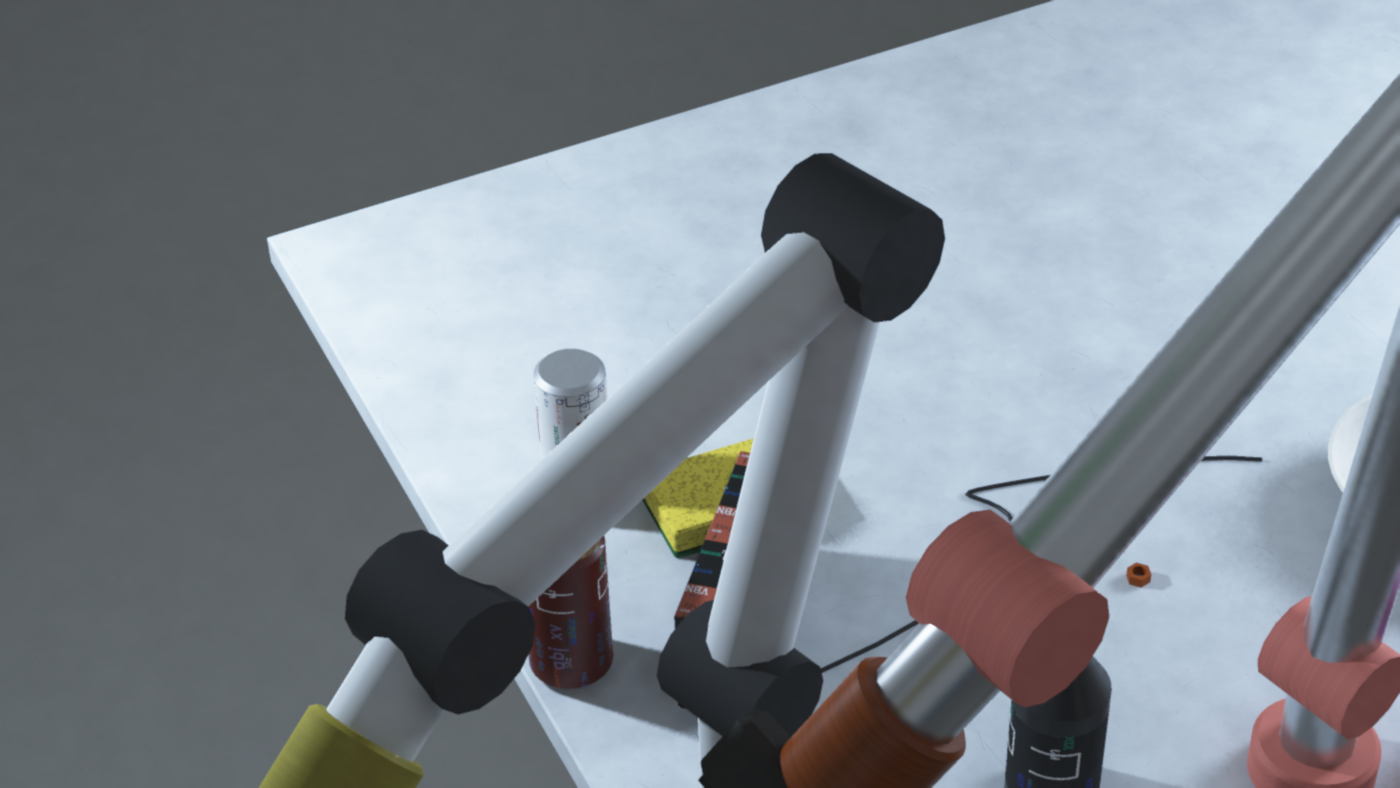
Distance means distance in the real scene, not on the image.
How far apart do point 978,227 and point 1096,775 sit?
2.116 ft

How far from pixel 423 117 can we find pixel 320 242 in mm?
1753

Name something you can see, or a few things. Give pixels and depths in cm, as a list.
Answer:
- nut (1138, 579): 183.5 cm

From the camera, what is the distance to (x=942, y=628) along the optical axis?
1.177 m

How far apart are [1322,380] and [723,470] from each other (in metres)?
0.495

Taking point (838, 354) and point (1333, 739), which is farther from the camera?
point (1333, 739)

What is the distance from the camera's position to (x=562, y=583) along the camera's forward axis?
1701 millimetres

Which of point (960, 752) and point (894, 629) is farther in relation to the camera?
point (894, 629)

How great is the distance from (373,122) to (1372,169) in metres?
2.783

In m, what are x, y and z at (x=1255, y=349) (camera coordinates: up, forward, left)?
(0.022, 1.220, -0.270)

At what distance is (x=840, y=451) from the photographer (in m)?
1.430

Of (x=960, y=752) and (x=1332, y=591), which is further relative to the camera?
(x=1332, y=591)

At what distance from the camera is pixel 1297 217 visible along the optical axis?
125.0 cm

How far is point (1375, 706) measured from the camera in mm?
1621

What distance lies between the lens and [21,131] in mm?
3897

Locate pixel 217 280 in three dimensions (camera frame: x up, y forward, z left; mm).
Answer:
(163, 3606, 694)

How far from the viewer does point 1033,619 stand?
1.142 meters

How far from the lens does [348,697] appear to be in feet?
4.267
